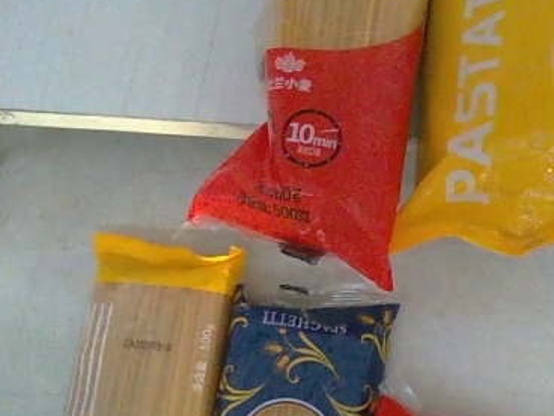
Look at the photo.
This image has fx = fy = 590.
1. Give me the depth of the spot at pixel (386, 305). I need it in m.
approximately 0.283 m
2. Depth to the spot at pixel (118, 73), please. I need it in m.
approximately 0.291 m
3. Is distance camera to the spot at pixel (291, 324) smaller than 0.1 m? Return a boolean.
false
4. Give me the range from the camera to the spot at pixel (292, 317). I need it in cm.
approximately 27.3 cm
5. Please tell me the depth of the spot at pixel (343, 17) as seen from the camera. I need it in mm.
approximately 225 mm
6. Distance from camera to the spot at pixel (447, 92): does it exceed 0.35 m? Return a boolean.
false
